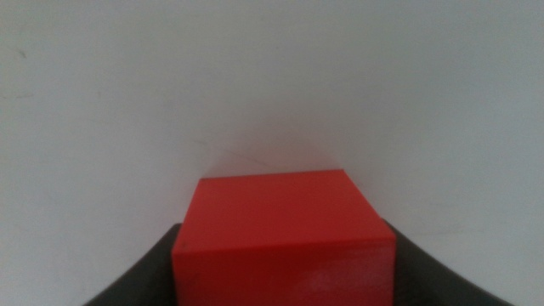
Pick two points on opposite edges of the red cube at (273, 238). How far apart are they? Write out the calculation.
Actual size ≈ 5.4 cm
Edges: (177, 238), (394, 238)
Apparent size = 394 - 177 = 217 px
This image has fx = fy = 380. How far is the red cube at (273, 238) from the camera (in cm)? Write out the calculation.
Depth = focal length · actual size / apparent size = 380 · 5.4 / 217 = 9.5 cm
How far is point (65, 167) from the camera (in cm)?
12.9
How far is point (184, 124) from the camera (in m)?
0.131
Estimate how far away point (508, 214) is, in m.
0.152
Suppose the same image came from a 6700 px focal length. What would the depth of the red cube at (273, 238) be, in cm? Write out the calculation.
Depth = focal length · actual size / apparent size = 6700 · 5.4 / 217 = 166.7 cm
